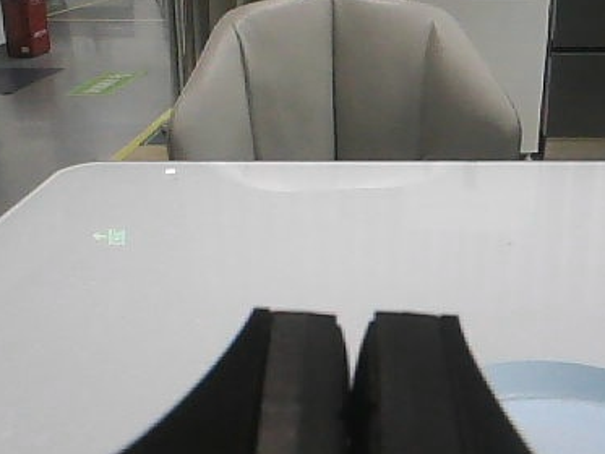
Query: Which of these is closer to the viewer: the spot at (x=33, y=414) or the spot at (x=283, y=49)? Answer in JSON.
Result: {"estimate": "spot at (x=33, y=414)"}
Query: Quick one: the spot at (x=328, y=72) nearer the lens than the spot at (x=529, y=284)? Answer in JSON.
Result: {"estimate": false}
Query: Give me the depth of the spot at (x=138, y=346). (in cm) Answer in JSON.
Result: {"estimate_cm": 54.4}
